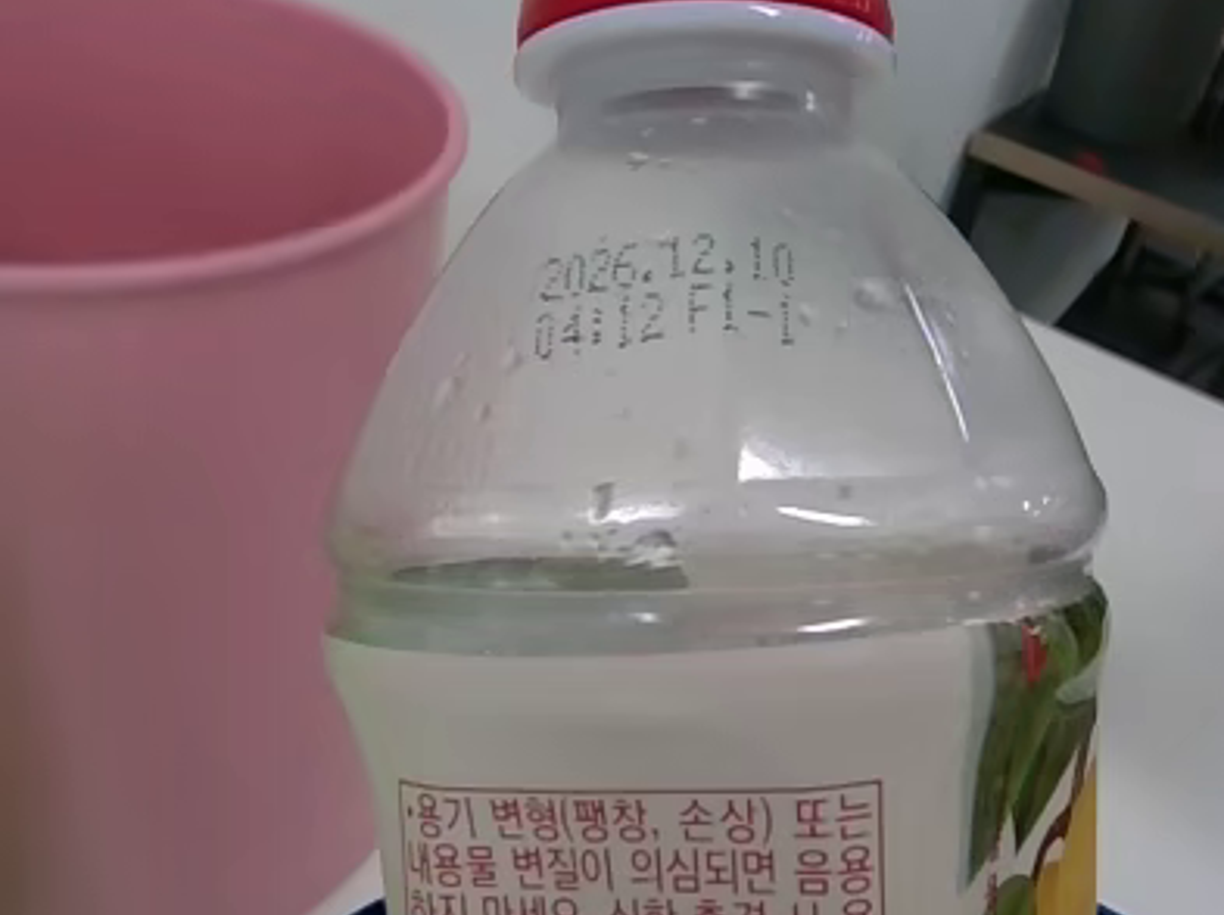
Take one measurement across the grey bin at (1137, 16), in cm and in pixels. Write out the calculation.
True size ≈ 16.6 cm
Edges: (1072, 2), (1221, 35)
Size in the image = √((1221 − 1072)² + (35 − 2)²) = 153 px
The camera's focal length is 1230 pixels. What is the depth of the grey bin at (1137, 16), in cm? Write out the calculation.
Depth = focal length × true size / size in the image = 1230 × 16.6 / 153 = 133.5 cm
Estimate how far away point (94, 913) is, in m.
0.313
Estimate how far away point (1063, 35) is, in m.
1.454
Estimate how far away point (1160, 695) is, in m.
0.504
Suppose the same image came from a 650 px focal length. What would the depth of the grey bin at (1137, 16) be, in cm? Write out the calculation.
Depth = focal length × true size / size in the image = 650 × 16.6 / 153 = 70.5 cm
